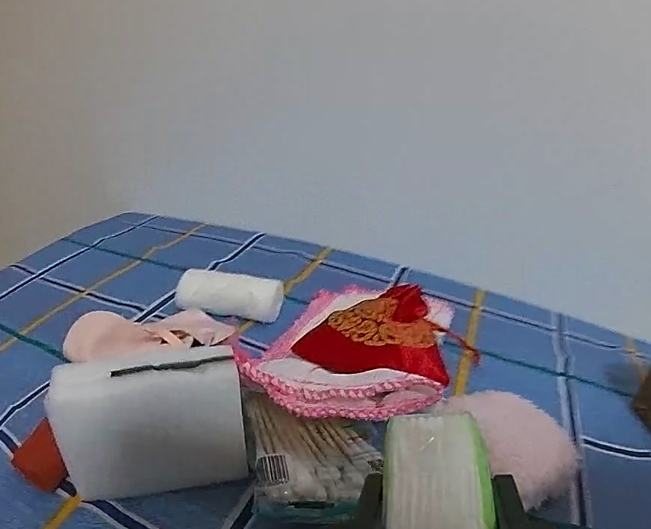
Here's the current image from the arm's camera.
Farther one, the red pouch near <378, 333> or the white foam block near <147, 430>?
Answer: red pouch
Estimate how far from the lens the spot at <328, 33> is. Answer in inches. Digits only.
Answer: 17.5
Judge whether the pink puff near <527, 445> lies more than 6 in away from the camera. True or false?
Answer: True.
In terms of distance from the camera, does the spot at <566, 479> exceed the spot at <583, 198>? True or false?
Answer: False.
In terms of depth, which comes first from the camera: the spot at <565, 346> or the spot at <272, 265>?
Answer: spot at <565, 346>
The spot at <137, 277> is how far from the camera? Answer in inches. Digits only.
Answer: 16.7
